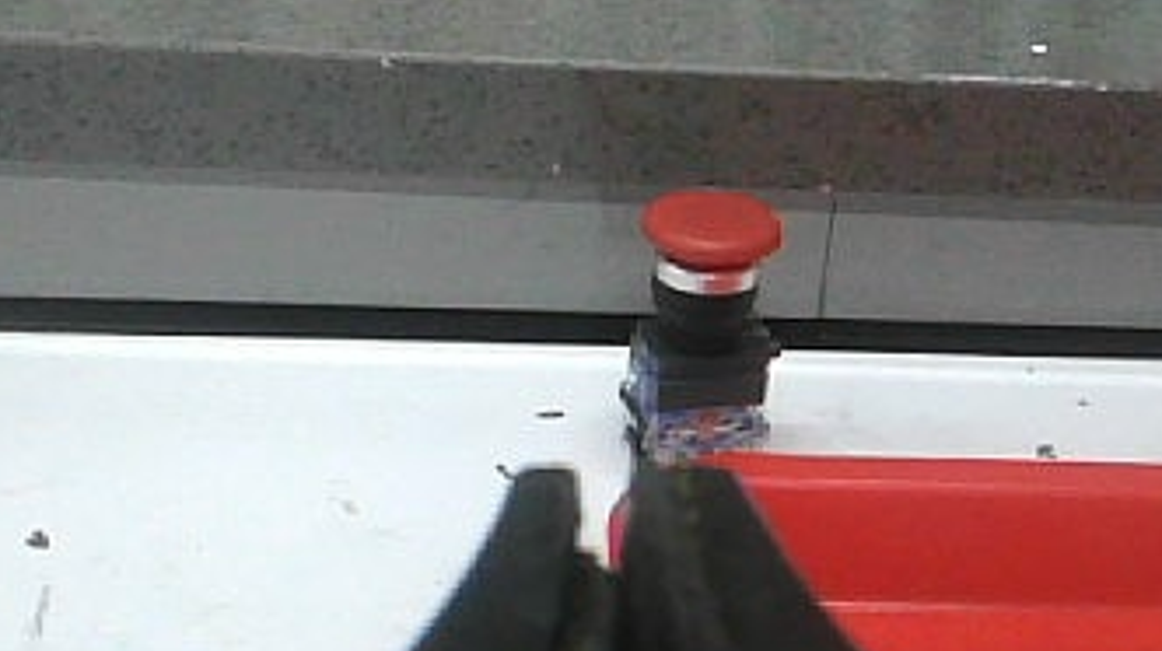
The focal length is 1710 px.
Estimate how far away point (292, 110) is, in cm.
51.1
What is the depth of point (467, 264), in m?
0.545
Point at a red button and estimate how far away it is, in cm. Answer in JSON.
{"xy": [694, 225], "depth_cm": 45.7}
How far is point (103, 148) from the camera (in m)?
0.515
